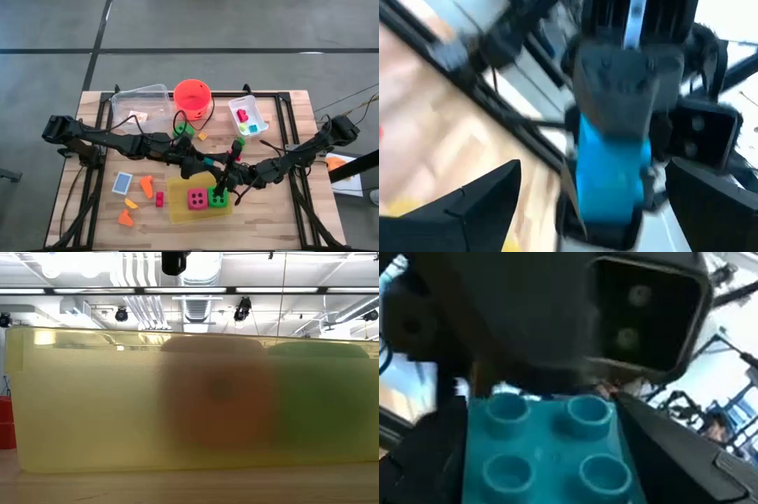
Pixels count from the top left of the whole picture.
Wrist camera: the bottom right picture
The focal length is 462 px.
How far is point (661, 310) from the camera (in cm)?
16.9
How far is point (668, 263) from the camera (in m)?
0.16
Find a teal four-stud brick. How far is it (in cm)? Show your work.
Position in the image: (547, 472)
Opposite edges: (462, 492), (644, 496)
Size in pixels = √((644 − 462)² + (496 − 492)²) = 182 px
Real size ≈ 3.2 cm
Depth = focal length × real size ÷ size in pixels = 462 × 3.2 ÷ 182 = 8.1 cm
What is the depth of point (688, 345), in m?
0.17
